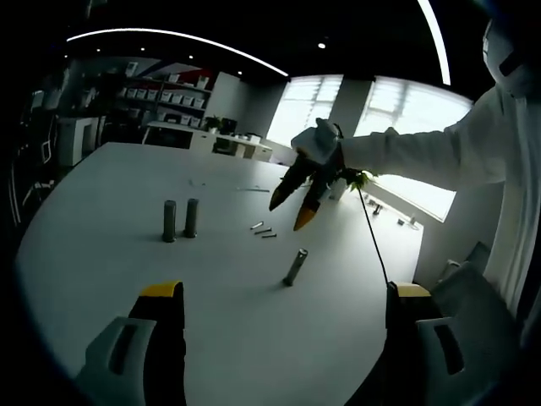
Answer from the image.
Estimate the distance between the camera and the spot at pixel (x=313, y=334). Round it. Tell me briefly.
0.2 m or so.

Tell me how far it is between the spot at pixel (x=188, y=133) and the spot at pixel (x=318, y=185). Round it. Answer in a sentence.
I get 2.9 m.

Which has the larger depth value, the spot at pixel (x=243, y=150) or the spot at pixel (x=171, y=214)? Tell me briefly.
Looks like the spot at pixel (x=243, y=150).

